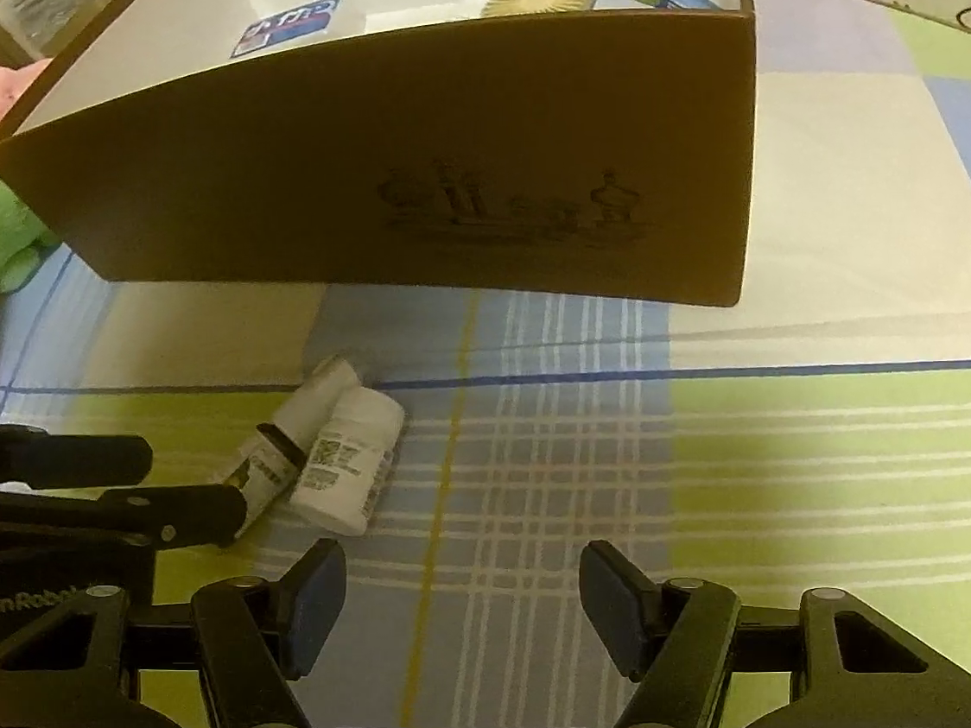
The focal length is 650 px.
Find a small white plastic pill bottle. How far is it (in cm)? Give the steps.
Pixel: (335, 493)
Opposite edges: (322, 527), (379, 392)
Span in the image = √((379 − 322)² + (527 − 392)²) = 147 px
Real span ≈ 5.0 cm
Distance = focal length × real span / span in the image = 650 × 5.0 / 147 = 22.1 cm
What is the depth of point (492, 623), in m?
0.19
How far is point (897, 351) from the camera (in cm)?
19.0
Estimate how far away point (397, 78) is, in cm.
16.1
